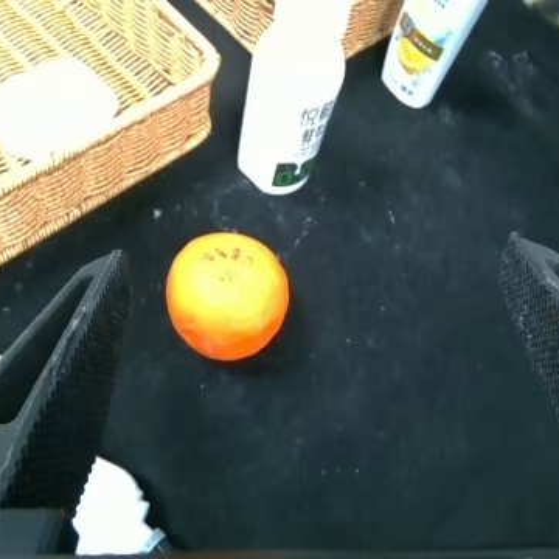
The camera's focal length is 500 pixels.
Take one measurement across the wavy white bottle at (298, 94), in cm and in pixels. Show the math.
True span: about 5.6 cm
Opposite edges: (249, 88), (335, 100)
Span in pixels = sqrt((335 - 249)^2 + (100 - 88)^2) = 87 px
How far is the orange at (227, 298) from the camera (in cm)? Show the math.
True span: about 7.2 cm
Opposite edges: (227, 233), (227, 359)
Span in pixels = 359 - 233 = 126 px
Distance from the camera = focal length * true span / span in pixels = 500 * 7.2 / 126 = 28.6 cm
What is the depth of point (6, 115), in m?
0.34
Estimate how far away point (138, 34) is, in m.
0.40
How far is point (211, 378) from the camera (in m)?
0.31
